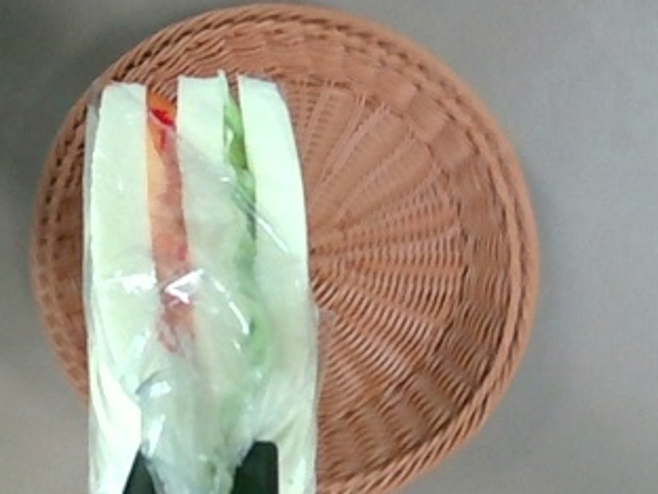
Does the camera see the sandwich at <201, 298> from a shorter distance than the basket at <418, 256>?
Yes.
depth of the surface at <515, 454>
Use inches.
21.0 in from the camera.
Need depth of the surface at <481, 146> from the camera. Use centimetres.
I'd say 44.0 cm.
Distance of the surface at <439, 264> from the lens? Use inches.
19.6 in or so.
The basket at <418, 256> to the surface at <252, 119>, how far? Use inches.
Around 12.3 in, point to point.
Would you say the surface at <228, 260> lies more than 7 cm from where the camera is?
Yes.
